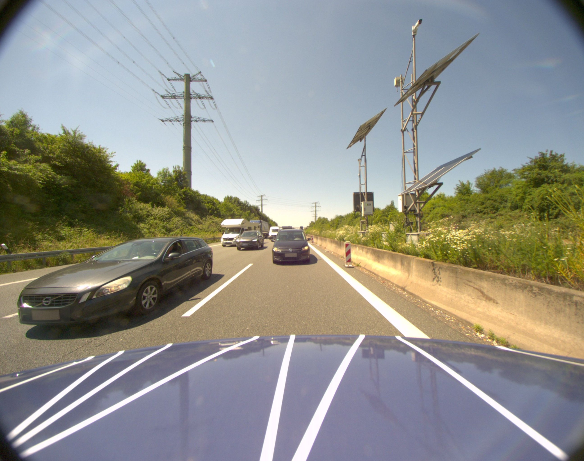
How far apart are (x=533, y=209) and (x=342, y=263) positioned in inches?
1096

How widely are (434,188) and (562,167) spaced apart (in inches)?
1279

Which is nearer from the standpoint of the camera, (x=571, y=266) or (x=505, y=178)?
(x=571, y=266)

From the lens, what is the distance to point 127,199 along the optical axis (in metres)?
27.0

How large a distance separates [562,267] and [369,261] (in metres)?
4.79

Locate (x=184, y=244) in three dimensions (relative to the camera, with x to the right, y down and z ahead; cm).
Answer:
(-306, 33, 580)

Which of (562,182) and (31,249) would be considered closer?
(31,249)

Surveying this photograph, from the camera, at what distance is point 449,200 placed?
4418 cm

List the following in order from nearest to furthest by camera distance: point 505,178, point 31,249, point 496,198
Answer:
point 31,249 → point 496,198 → point 505,178

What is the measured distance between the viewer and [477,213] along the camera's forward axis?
98.2 feet

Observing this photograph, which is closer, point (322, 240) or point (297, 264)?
point (297, 264)

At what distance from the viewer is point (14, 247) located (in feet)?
38.7

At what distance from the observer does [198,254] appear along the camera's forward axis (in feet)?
20.8

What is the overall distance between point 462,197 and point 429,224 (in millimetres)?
6769

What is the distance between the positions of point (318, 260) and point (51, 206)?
70.4ft

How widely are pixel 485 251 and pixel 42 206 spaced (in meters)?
26.3

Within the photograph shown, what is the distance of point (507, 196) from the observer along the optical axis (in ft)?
87.5

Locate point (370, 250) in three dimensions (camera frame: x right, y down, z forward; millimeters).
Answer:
(3171, 722, 8385)

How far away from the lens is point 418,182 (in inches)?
238

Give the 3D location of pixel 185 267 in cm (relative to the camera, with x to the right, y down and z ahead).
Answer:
(-275, 89, 525)

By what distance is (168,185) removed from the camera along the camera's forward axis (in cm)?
3702

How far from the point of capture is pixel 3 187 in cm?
1326

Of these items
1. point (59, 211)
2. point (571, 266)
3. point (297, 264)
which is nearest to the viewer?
point (571, 266)
